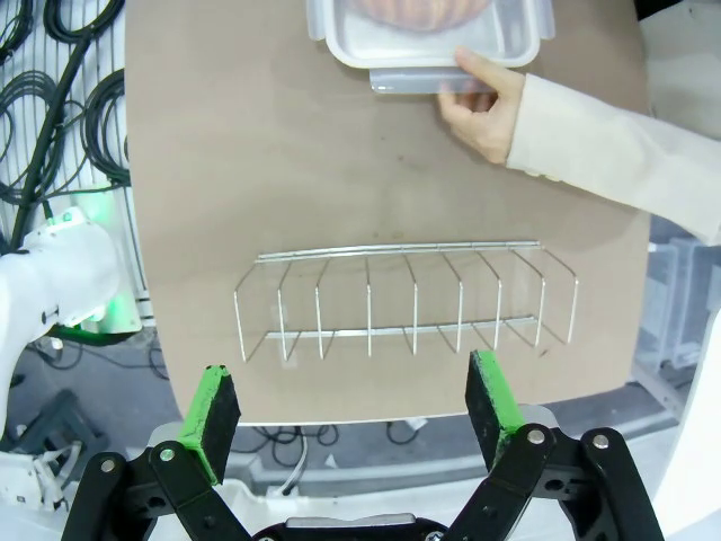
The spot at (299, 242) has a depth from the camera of 42.5 cm.
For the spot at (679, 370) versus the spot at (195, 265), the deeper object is the spot at (679, 370).
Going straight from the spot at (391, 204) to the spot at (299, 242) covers 10.4 cm.
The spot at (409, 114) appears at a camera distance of 39.0 cm.
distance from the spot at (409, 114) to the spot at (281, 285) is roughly 22.5 cm
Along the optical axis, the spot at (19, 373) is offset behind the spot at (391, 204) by 118.1 cm.
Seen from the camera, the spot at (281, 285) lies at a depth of 43.6 cm.
